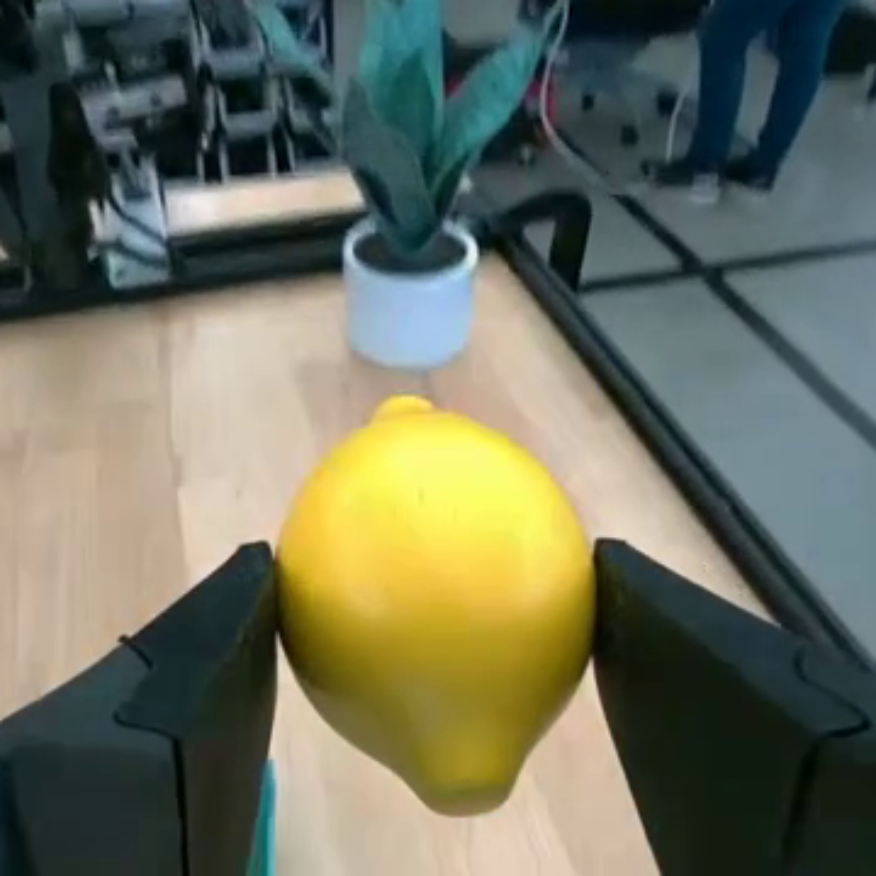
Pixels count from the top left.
The distance between the lens and the lemon is 89 millimeters.
The lemon is approximately 42 millimeters in width.
